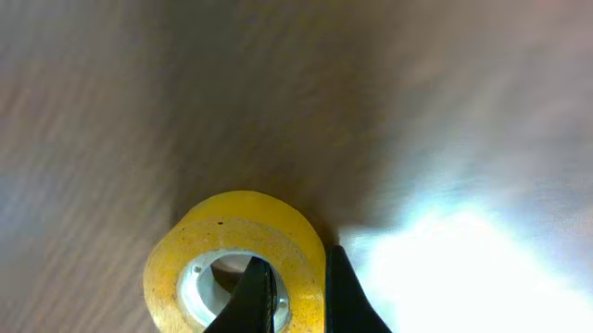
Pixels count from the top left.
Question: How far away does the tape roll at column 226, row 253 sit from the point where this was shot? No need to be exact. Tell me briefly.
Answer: Approximately 9 centimeters.

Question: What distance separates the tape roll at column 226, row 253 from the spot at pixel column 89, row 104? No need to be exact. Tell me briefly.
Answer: It comes to 6 centimeters.

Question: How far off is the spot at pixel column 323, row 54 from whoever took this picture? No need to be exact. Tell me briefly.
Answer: I'd estimate 8 centimeters.

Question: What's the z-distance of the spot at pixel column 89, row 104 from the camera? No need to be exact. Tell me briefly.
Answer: Close to 9 centimeters.

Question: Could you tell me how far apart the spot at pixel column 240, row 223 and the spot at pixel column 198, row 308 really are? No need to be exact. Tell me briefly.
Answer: Roughly 4 centimeters in a straight line.

